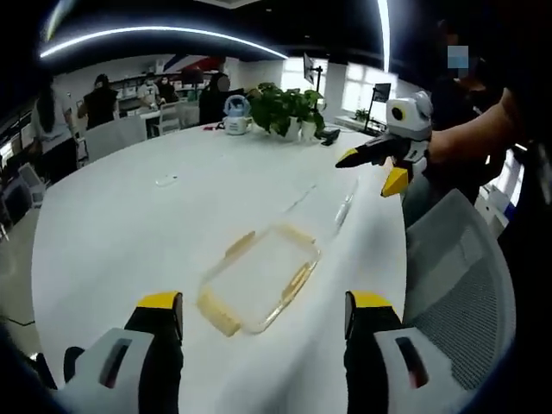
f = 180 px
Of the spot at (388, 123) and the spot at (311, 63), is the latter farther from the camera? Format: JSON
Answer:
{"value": true}
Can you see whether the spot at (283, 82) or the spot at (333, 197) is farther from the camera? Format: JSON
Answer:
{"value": "spot at (283, 82)"}
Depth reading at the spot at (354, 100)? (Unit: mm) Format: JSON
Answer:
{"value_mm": 4481}
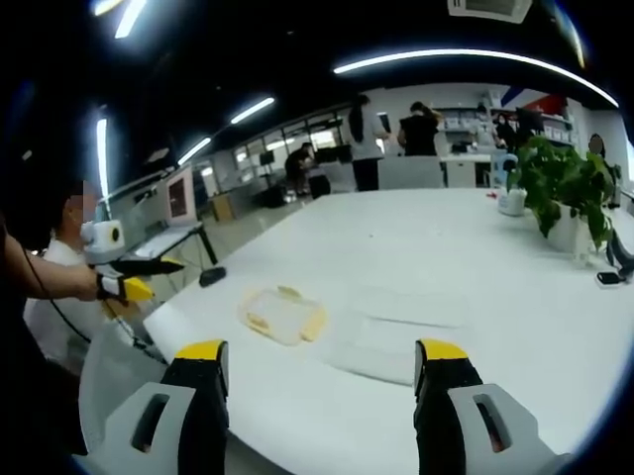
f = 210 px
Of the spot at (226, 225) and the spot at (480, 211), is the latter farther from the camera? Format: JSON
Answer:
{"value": false}
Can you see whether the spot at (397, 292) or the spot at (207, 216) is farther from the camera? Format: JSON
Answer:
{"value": "spot at (207, 216)"}
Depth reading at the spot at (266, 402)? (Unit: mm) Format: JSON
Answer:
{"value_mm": 223}
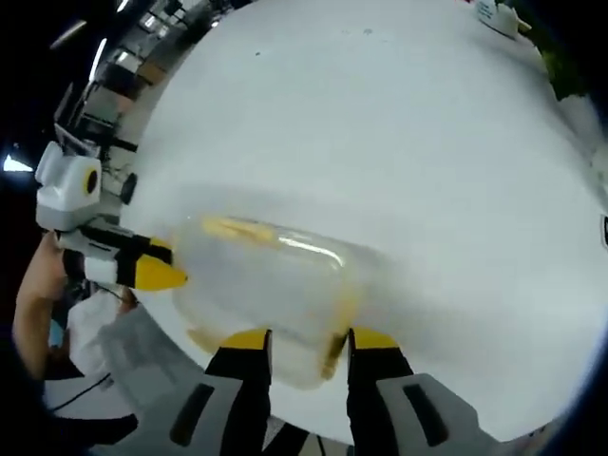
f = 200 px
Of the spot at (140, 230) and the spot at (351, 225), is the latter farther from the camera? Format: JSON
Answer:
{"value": false}
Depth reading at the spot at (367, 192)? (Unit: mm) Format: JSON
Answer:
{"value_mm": 185}
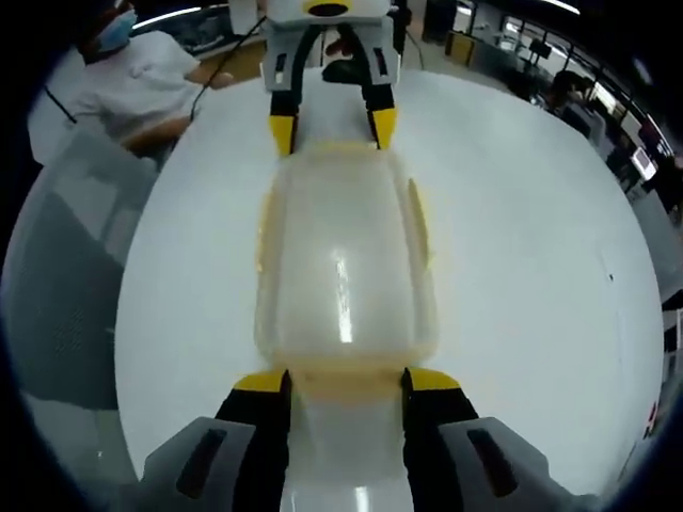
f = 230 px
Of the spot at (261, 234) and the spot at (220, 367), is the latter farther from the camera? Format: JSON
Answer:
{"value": false}
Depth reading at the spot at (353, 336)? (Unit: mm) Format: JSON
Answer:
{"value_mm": 134}
